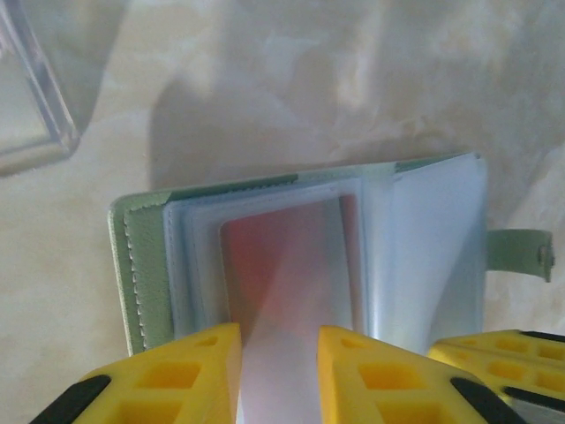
Compute the depth of the reddish credit card at (282,256) in camera coordinates. I need it in meters. Round it. Leave out the unit. -> 0.11
is the camera less than 0.15 m away from the spot at (529,318)
(yes/no) -> no
camera to the spot at (400,94) distance pls
I need it in meters. Round it. Leave out the unit. -> 0.14
Is the spot at (204,75) more in the foreground than the spot at (442,34)? (yes/no) -> yes
Measure how much further back the spot at (512,147) is relative to the spot at (177,332). I need it in meters. Round it. Leave out the unit. -> 0.10
the depth at the spot at (171,118), in meters? Round it. Leave out the unit. -> 0.09
Please give distance of the reddish credit card at (282,256) from the spot at (204,75). I need it in meters. Round it. Leave out the unit. -> 0.06
